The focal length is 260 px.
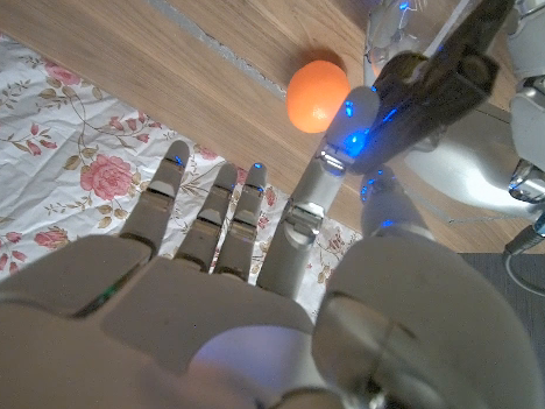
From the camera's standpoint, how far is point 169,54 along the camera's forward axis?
1.188 feet

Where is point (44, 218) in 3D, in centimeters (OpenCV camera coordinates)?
(-37.6, 2.1, 40.6)

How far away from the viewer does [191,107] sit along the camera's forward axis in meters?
0.460

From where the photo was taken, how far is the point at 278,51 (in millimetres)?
318

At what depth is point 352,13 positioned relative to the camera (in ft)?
0.860

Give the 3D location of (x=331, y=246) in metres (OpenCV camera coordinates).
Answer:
(0.156, 0.105, 0.709)

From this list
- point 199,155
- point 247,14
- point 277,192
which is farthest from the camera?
point 277,192

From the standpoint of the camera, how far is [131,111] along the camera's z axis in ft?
1.658

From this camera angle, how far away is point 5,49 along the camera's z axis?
16.26 inches

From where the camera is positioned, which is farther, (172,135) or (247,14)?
(172,135)

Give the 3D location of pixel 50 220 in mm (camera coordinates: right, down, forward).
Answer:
(-369, 25, 410)

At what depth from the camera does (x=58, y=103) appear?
442 mm

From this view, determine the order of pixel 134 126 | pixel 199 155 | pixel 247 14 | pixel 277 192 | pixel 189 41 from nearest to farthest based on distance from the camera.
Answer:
1. pixel 247 14
2. pixel 189 41
3. pixel 134 126
4. pixel 199 155
5. pixel 277 192

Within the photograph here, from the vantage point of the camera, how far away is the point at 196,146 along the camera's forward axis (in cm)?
56.8

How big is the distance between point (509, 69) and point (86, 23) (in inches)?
19.83

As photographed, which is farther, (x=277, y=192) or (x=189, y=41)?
(x=277, y=192)

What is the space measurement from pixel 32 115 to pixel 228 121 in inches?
12.96

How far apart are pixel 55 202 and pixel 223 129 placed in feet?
1.014

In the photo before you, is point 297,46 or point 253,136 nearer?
point 297,46

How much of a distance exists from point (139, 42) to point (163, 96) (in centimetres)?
9.7

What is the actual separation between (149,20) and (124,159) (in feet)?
0.814

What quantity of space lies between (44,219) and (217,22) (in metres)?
0.392

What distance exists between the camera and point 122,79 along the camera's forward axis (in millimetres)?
438
